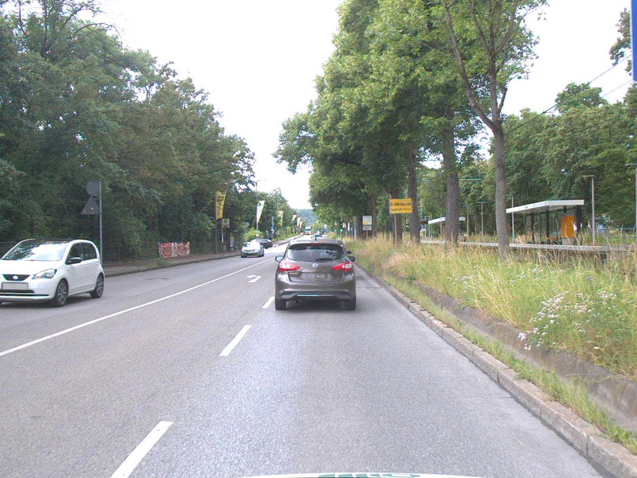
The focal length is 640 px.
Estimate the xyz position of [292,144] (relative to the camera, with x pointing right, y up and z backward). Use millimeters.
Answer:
(-1515, 5205, -37256)

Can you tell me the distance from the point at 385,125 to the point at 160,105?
25757 millimetres

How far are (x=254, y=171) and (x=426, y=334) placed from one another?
218ft

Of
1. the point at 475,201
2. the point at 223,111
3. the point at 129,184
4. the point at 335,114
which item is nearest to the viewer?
the point at 335,114

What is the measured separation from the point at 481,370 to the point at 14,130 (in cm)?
2136

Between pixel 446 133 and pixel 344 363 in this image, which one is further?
pixel 446 133

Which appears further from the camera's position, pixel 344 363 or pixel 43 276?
pixel 43 276

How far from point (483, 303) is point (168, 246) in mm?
38264

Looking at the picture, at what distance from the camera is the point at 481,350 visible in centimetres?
812

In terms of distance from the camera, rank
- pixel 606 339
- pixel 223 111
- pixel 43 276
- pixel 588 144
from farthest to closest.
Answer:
1. pixel 223 111
2. pixel 588 144
3. pixel 43 276
4. pixel 606 339

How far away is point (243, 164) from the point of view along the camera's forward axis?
74891mm

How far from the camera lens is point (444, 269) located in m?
13.8

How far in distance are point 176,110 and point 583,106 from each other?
3017cm

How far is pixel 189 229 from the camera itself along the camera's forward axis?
5662 cm

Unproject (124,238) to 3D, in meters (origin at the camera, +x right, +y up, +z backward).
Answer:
(-11.08, 0.01, -37.08)

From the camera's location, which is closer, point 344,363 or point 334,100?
point 344,363

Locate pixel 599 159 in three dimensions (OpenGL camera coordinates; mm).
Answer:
(19209, 5183, -43449)

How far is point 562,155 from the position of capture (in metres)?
46.1

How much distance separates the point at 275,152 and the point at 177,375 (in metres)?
32.1

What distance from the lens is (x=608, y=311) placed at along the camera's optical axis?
634cm

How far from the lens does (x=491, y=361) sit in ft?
24.7

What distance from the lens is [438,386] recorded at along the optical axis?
6780 millimetres

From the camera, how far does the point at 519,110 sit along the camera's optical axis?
191 feet
